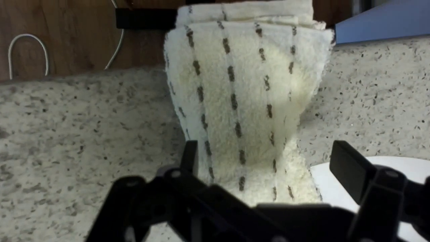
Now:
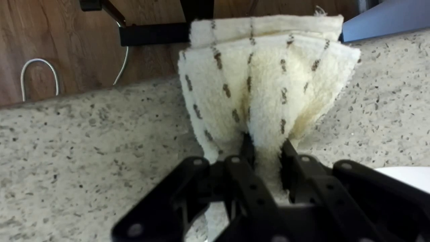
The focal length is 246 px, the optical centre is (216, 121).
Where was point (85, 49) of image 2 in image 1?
[79, 29]
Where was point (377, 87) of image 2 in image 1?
[376, 85]
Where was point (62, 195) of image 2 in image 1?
[87, 165]
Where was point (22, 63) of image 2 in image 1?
[10, 37]
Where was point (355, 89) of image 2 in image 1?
[357, 85]
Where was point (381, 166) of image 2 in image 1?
[373, 154]
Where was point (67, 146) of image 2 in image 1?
[94, 120]
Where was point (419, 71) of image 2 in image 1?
[413, 73]
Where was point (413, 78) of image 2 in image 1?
[407, 79]
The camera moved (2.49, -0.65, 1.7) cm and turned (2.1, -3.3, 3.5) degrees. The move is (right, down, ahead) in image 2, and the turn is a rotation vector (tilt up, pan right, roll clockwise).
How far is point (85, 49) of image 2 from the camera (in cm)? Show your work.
Same point in image 1: (79, 29)
Lens distortion: small
Corrected for the turn = (79, 29) rotated by (-2.1, 3.3, -3.5) degrees = (94, 49)
Disparity in x = 94 - 85 = 9 px, too small to triangulate
Depth by eye ~ 101.5 cm
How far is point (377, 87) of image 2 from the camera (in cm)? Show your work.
Same point in image 1: (376, 85)
Lens distortion: small
Corrected for the turn = (376, 85) rotated by (-2.1, 3.3, -3.5) degrees = (394, 82)
Disparity in x = 394 - 377 = 17 px
Pixels from centre = 394 - 216 = 178 px
Depth = (focal length * move right - pixels from centre * move ahead) / disparity = (246 * 2.49 - 178 * 1.7) / 17 = (612.54 - 302.6) / 17 = 309.94 / 17 = 18.2 cm
